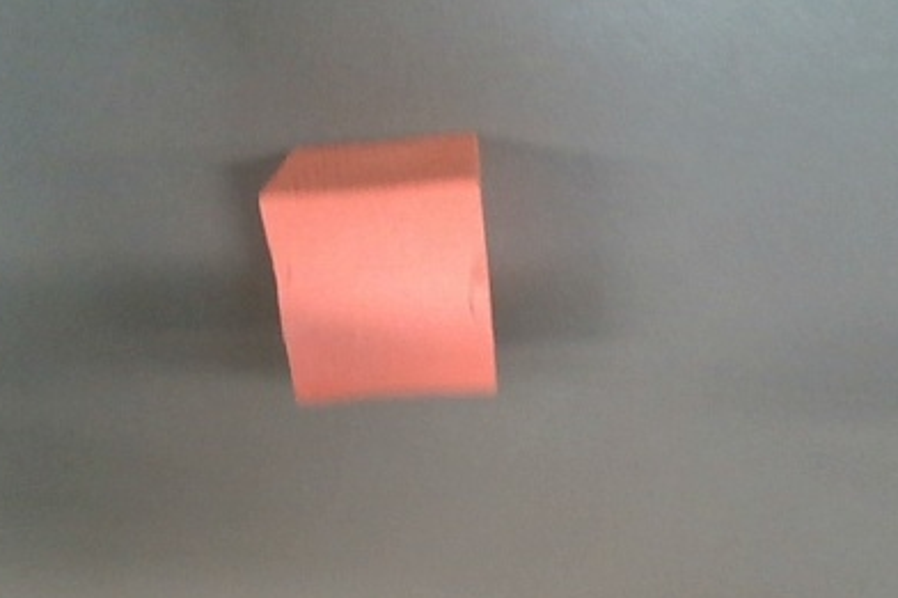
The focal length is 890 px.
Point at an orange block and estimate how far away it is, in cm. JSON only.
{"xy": [374, 227], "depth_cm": 24.4}
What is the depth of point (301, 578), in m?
0.367
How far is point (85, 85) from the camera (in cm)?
28.2
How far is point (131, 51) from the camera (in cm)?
27.7
